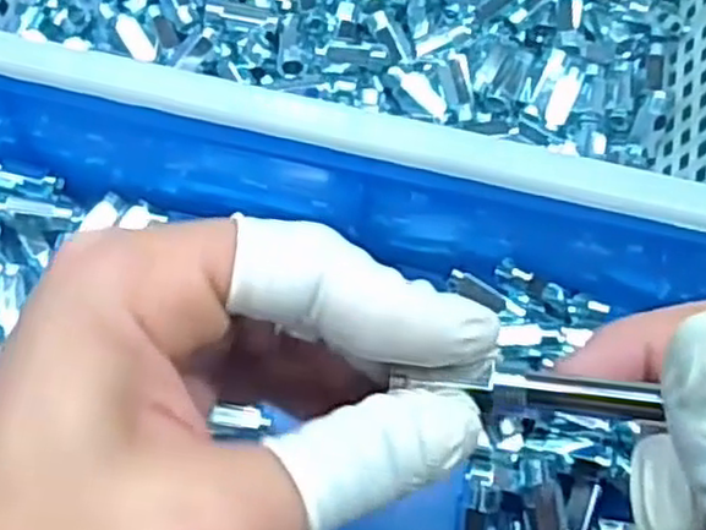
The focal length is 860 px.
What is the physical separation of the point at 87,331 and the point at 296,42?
0.19m

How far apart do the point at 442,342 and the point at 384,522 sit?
0.435 ft

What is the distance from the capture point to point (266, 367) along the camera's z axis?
0.677 feet

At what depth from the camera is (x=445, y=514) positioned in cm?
28.6

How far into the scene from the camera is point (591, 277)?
0.31m

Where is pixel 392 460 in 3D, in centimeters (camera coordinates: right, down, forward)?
(0.7, 3.6, 16.6)

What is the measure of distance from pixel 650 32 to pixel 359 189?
5.48 inches

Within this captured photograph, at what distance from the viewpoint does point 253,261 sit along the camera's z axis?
161 millimetres

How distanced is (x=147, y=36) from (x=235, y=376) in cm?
17.6

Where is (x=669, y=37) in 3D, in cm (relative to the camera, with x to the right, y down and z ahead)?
(12.6, -9.1, 34.3)

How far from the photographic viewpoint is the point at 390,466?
166 mm

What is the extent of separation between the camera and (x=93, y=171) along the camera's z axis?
1.050 feet

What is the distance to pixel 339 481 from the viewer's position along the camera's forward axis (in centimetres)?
15.9

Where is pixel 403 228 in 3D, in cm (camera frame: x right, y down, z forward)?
(1.8, -1.4, 31.1)

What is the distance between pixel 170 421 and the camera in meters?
0.16

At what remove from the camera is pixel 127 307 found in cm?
15.3
